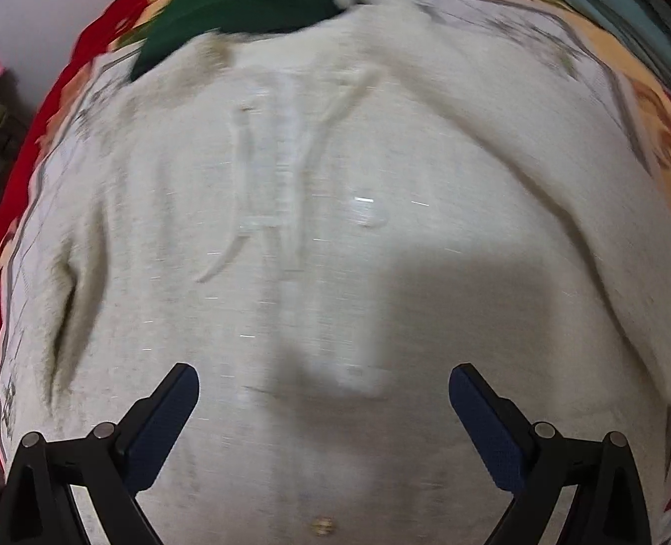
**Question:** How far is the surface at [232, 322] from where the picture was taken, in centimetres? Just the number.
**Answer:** 19.6

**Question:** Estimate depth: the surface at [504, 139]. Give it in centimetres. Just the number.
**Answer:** 17.7

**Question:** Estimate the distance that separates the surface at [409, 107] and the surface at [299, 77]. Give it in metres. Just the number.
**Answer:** 0.102

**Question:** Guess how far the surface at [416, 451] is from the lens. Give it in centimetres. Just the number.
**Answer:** 15.5

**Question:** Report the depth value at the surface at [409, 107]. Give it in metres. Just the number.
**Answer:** 0.203

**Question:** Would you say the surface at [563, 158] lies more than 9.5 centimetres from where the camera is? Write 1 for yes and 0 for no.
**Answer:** 1

